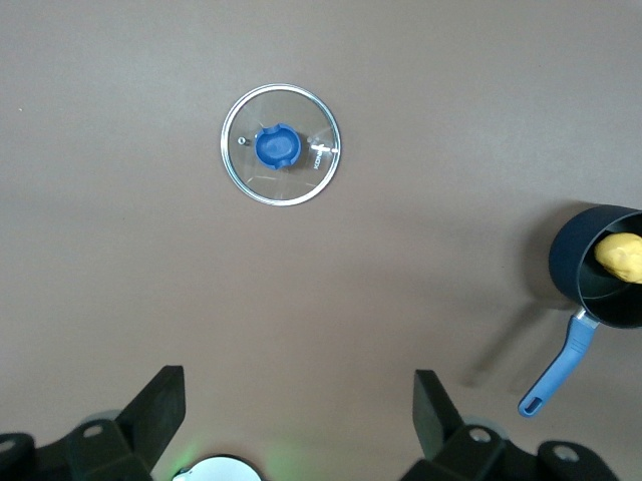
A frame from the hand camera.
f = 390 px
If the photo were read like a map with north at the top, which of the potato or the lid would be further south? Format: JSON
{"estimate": "the potato"}
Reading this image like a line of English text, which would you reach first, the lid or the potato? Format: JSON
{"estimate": "the lid"}
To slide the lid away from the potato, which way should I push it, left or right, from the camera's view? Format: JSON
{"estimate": "left"}
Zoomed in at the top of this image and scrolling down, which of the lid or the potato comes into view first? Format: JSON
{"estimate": "the lid"}
